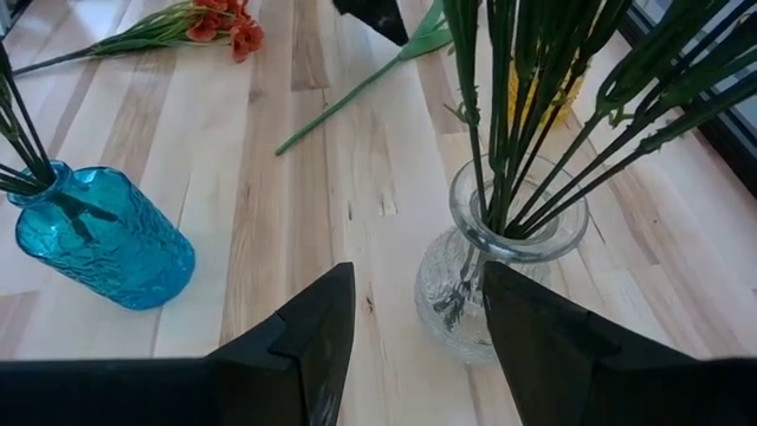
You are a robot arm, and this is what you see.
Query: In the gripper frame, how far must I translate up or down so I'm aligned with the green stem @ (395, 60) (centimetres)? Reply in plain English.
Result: The gripper should go 7 centimeters up.
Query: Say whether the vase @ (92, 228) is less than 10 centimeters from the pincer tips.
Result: no
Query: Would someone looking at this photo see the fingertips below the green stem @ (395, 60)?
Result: Yes.
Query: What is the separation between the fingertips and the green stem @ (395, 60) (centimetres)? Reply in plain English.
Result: Close to 35 centimeters.
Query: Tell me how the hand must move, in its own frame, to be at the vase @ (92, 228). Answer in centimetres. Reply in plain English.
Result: Go 17 centimeters left, 2 centimeters down and 9 centimeters forward.
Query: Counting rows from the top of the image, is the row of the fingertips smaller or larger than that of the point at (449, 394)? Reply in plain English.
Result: The row number is smaller for the fingertips.
